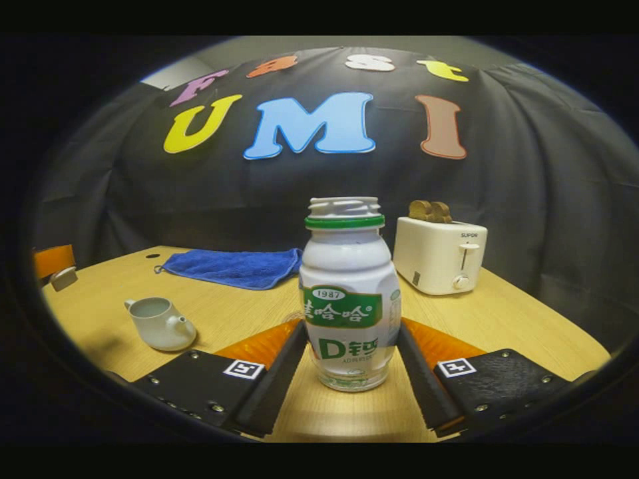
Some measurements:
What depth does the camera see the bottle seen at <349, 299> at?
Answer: around 0.093 m
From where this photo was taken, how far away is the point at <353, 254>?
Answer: around 0.096 m
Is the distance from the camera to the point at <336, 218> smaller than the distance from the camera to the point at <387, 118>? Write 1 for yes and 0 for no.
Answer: 1
